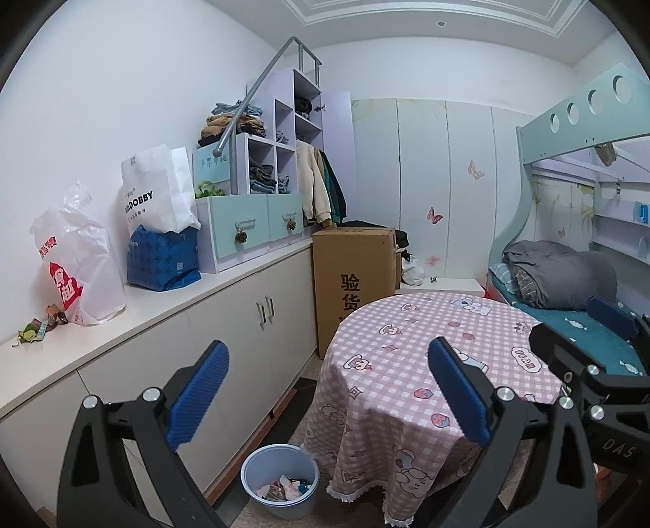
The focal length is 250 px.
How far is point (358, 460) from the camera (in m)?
0.388
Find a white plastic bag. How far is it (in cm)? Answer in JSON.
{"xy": [157, 178], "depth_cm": 66.8}
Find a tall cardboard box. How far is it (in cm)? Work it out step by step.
Pixel: (353, 261)
Edge pixels: (315, 293), (394, 290)
Span in pixels = √((394 - 315)² + (293 - 290)²) = 79 px
Real span ≈ 47.0 cm
Depth = focal length × real span / span in pixels = 250 × 47.0 / 79 = 148.7 cm
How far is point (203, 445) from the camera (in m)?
0.644
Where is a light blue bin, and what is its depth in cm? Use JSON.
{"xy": [269, 462], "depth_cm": 68.1}
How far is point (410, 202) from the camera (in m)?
1.852
